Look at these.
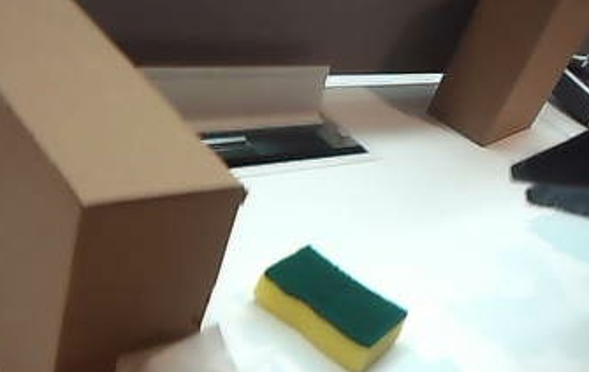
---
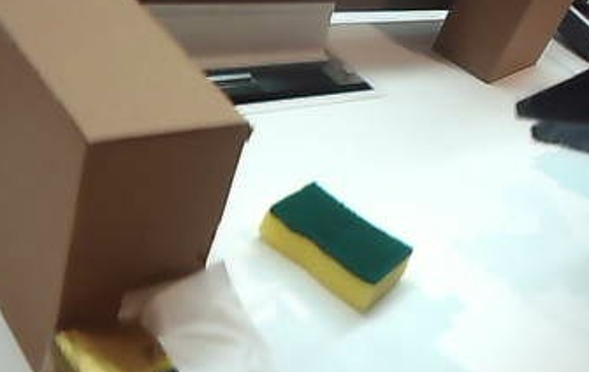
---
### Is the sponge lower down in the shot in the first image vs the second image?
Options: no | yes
yes

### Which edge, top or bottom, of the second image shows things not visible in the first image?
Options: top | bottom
bottom

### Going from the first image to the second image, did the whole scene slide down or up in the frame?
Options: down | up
up

